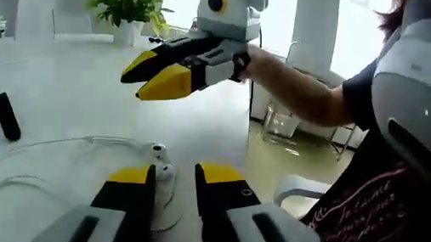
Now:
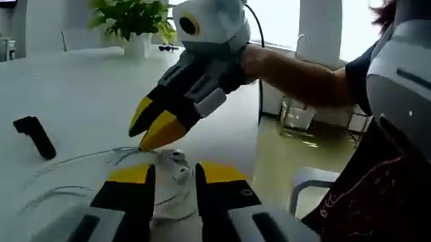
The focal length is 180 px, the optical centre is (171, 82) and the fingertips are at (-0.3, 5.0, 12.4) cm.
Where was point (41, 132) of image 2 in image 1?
[9, 110]
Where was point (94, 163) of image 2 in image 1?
[62, 151]
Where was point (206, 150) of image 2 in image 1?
[190, 146]
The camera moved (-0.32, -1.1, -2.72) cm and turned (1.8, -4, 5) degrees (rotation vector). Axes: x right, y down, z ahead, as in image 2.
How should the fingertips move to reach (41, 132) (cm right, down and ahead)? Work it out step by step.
In image 1: (9, 110)
Lens distortion: too large to triangulate
Estimated depth ≈ 16.6 cm
Right of the camera ≈ -15.5 cm
Down from the camera ≈ 5.9 cm
Offset = (right, down, depth) - fingertips = (-15.5, 5.9, 16.6) - (-0.3, 5.0, 12.4) = (-15.2, 0.9, 4.2) cm
Is that point where the fingertips would close? no
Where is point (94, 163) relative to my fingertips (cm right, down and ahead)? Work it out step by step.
In image 1: (62, 151)
Lens distortion: too large to triangulate
Estimated depth ≈ 16.1 cm
Right of the camera ≈ -8.0 cm
Down from the camera ≈ 8.4 cm
Offset = (right, down, depth) - fingertips = (-8.0, 8.4, 16.1) - (-0.3, 5.0, 12.4) = (-7.7, 3.4, 3.7) cm
Is that point where the fingertips would close? no
